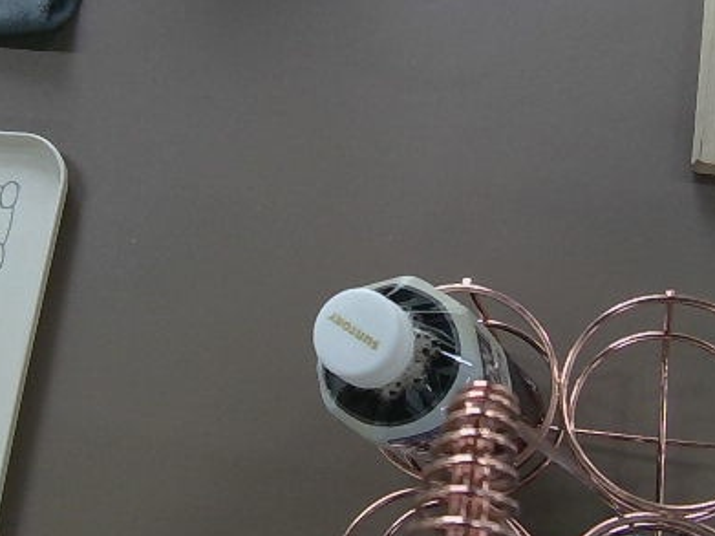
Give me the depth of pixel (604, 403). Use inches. About 18.2 in.
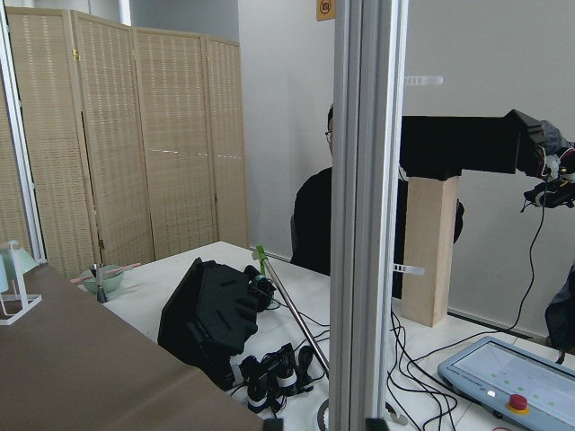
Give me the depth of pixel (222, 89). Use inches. About 94.9 in.
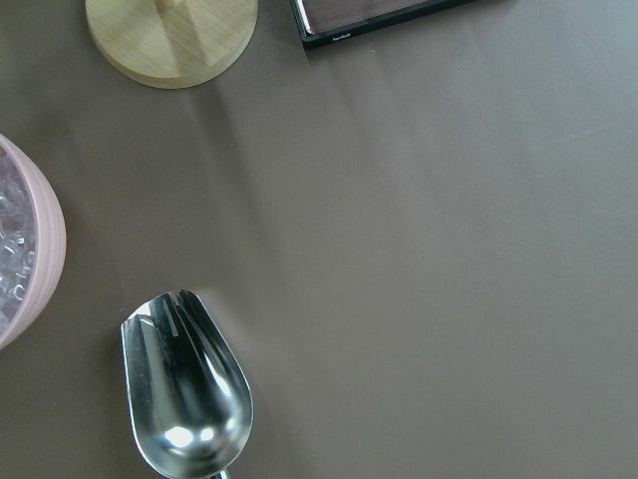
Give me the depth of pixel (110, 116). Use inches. About 15.9 in.
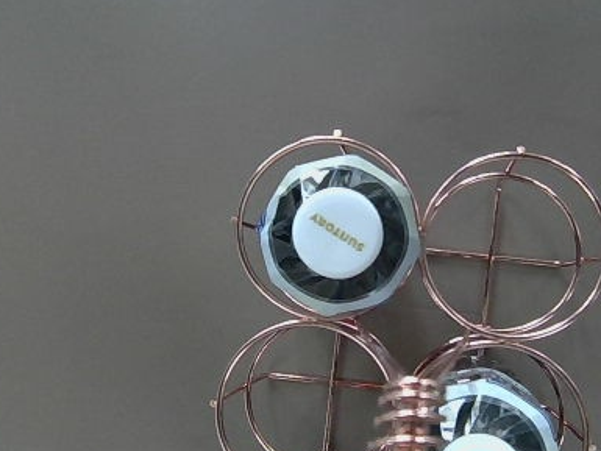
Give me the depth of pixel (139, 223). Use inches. About 18.7 in.
